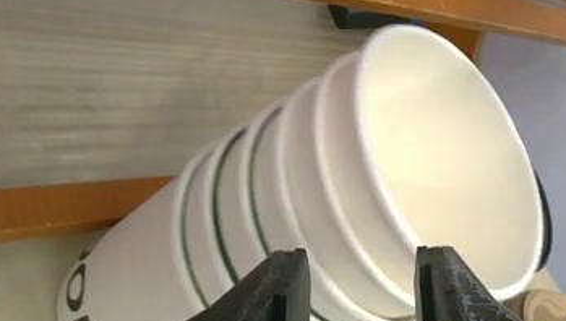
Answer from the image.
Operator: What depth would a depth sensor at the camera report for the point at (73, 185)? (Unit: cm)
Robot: 31.6 cm
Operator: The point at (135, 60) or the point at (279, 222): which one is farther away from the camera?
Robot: The point at (135, 60)
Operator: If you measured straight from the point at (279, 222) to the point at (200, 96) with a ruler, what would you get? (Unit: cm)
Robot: 21.9 cm
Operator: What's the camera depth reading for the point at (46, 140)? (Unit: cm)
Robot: 33.8 cm
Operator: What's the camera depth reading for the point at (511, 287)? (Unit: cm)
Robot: 19.9 cm
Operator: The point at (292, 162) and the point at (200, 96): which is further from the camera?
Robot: The point at (200, 96)
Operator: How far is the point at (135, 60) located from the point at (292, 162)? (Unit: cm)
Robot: 21.0 cm
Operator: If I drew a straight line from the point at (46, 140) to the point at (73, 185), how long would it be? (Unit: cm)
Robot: 3.5 cm
